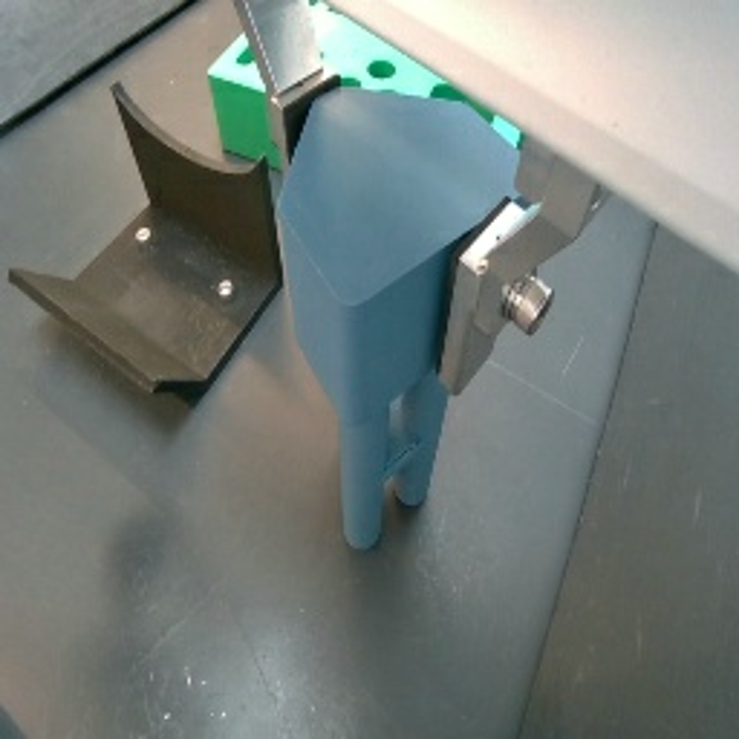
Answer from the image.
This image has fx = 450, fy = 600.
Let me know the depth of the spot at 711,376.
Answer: 21.8cm
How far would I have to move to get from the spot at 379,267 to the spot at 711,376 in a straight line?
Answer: 19.6cm
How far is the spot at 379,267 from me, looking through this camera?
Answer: 11.6cm
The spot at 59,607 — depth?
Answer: 21.3cm
